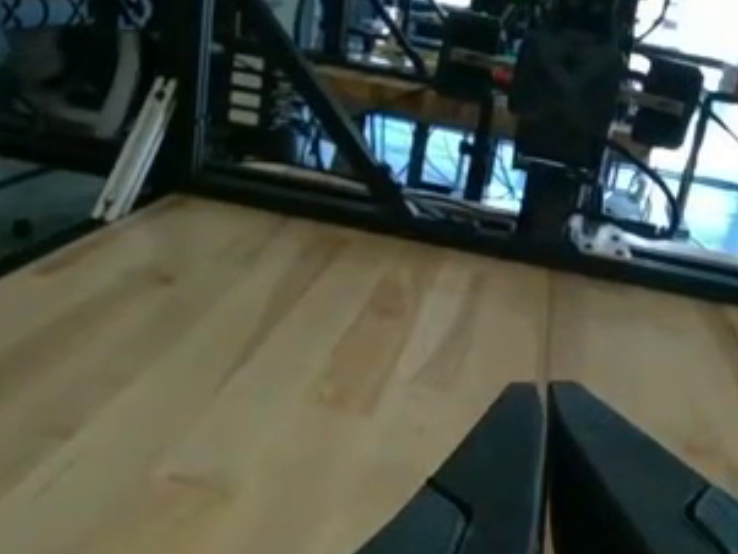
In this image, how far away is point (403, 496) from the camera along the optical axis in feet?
1.291

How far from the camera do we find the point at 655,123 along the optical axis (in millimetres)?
554

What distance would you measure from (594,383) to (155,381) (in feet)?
0.914

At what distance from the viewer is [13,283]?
0.567m

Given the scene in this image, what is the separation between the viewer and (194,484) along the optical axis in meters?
0.386

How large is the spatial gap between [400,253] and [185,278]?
0.656ft

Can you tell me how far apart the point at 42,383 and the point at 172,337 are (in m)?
0.089

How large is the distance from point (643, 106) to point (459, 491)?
21.23 inches

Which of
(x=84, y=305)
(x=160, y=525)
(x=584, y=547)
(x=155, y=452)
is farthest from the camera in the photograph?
(x=84, y=305)

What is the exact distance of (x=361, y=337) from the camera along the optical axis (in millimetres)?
555

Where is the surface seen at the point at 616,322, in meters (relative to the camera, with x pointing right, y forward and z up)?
(0.205, 0.638, -0.037)

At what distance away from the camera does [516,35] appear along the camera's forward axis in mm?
598

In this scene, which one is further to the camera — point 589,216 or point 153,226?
point 589,216

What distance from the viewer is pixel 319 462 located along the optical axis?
414 mm

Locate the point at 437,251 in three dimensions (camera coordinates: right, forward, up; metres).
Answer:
(0.066, 0.748, 0.024)

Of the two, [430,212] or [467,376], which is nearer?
[467,376]

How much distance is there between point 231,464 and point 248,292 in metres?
0.213

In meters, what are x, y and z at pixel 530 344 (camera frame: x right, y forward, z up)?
(0.120, 0.576, -0.050)

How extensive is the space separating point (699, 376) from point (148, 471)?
1.265 feet

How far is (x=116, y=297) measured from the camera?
1.859ft

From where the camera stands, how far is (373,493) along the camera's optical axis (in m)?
0.394

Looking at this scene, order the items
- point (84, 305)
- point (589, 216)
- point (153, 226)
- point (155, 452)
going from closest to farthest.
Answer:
point (155, 452) < point (84, 305) < point (153, 226) < point (589, 216)

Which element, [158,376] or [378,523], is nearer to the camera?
[378,523]
